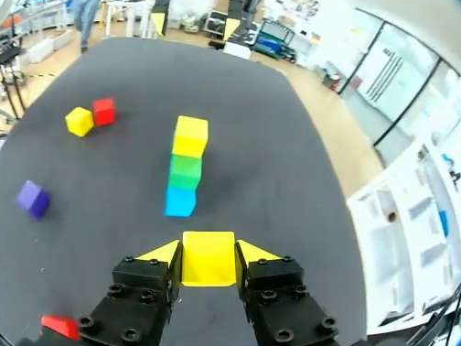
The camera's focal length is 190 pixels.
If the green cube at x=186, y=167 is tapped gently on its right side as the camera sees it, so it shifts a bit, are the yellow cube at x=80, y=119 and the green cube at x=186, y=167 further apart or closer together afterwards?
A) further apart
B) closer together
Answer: B
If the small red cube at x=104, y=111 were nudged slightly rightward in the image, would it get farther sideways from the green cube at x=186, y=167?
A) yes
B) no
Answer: B
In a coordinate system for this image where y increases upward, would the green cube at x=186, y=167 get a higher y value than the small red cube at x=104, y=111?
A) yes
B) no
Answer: B
